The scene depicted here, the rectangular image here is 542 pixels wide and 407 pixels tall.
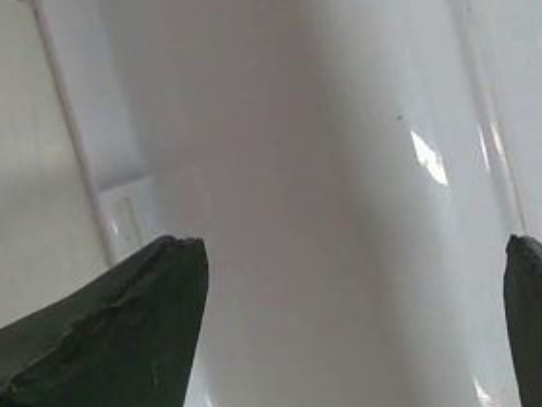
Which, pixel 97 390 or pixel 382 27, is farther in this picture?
pixel 382 27

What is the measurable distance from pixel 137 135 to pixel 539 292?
19.9 cm

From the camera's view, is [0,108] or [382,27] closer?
[382,27]

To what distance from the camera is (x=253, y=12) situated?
200mm

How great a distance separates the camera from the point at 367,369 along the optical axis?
0.21m

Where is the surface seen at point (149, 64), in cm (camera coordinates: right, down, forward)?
(-4.3, -5.0, 27.3)

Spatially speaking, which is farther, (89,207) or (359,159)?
(89,207)

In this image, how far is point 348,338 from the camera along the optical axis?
0.21m

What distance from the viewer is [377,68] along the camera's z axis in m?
0.17

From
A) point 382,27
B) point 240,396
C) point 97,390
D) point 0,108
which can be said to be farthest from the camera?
point 240,396

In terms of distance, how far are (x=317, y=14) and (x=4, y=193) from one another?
0.14m

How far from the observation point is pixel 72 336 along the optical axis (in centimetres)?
9.6

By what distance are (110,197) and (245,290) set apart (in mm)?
66

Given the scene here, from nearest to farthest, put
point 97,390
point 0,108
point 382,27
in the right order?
point 97,390, point 382,27, point 0,108

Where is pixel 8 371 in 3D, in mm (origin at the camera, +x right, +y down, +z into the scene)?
(-28, 18, 85)

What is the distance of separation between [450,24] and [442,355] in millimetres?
80

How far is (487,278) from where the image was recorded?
0.591ft

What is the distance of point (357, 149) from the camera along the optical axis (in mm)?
180

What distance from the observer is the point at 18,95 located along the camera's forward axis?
0.27 metres

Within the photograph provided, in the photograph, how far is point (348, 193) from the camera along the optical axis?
18.8 cm

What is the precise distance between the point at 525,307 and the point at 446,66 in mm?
68

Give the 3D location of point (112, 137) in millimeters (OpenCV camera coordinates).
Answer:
(-58, -25, 286)

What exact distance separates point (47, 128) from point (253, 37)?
105mm
